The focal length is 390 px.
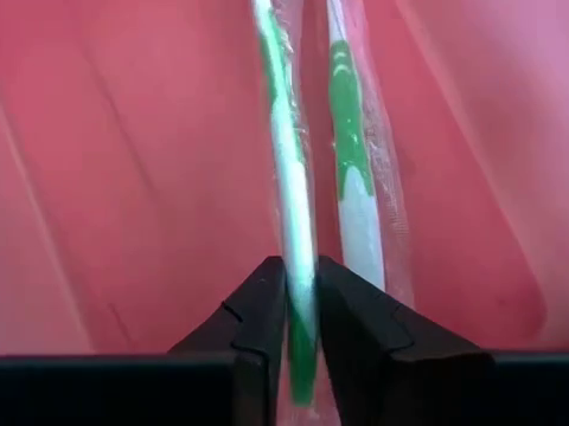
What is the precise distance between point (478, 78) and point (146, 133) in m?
0.127

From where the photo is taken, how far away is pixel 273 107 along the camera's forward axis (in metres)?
0.127

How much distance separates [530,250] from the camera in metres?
0.141

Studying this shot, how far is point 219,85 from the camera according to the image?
14.6cm

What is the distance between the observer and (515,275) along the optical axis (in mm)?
138

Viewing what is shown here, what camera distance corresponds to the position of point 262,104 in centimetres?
14.3

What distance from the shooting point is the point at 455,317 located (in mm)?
141

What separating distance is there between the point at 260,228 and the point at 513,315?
0.093m

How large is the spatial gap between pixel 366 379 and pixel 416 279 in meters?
0.081

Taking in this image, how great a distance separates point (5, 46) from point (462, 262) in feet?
0.653

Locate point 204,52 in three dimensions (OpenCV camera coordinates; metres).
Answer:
(-0.031, -0.063, 0.148)

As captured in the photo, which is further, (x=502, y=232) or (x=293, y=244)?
(x=502, y=232)

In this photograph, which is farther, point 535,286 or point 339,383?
point 535,286

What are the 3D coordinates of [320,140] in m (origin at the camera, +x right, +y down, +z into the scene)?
(0.013, -0.026, 0.138)

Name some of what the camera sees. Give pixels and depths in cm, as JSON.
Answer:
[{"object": "green-and-white toothbrush", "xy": [291, 178], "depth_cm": 11.4}]

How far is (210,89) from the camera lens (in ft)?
0.481

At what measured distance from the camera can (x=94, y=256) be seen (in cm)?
14.4
